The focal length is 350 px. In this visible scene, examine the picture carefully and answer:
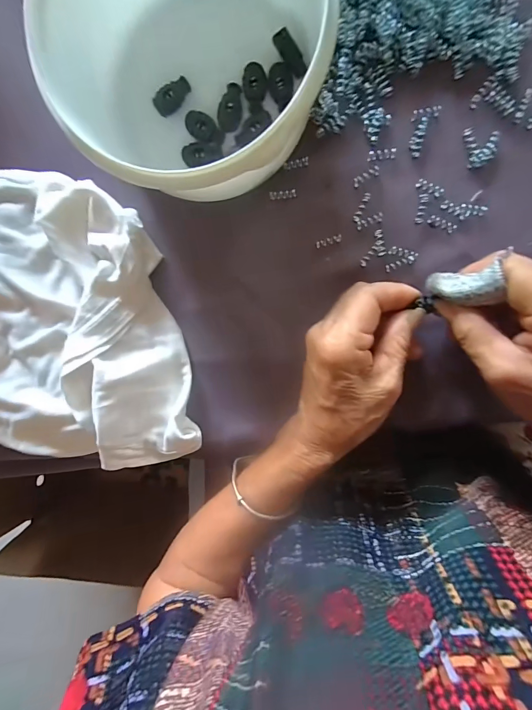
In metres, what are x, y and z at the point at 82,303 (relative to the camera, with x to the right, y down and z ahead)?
(-0.130, -0.037, 0.248)

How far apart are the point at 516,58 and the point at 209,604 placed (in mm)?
424

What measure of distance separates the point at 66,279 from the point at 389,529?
29.7 cm

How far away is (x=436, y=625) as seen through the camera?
171 millimetres

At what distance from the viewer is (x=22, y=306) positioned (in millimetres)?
255

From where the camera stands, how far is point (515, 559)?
0.20 meters

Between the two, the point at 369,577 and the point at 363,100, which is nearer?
the point at 369,577

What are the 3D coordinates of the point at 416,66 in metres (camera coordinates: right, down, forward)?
(0.099, -0.190, 0.231)

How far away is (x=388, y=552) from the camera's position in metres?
0.23

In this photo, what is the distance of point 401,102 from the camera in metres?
0.24

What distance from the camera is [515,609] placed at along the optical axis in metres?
0.17

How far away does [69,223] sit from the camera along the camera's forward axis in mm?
239

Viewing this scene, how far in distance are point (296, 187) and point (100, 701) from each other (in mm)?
349

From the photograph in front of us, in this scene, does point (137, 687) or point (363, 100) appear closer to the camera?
point (137, 687)

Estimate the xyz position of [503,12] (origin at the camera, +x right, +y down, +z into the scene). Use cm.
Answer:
(15.0, -21.6, 22.1)

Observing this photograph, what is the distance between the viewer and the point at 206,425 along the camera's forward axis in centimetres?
28.3

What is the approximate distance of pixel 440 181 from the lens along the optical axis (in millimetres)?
244

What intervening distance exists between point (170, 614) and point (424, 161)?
1.170ft

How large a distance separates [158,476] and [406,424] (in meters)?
0.72

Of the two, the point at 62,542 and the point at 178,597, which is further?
the point at 62,542

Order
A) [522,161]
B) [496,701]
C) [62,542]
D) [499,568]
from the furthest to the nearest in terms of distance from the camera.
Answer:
[62,542]
[522,161]
[499,568]
[496,701]

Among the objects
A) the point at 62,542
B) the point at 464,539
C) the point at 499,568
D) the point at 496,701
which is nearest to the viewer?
the point at 496,701

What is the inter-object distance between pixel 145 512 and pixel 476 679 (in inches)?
30.77
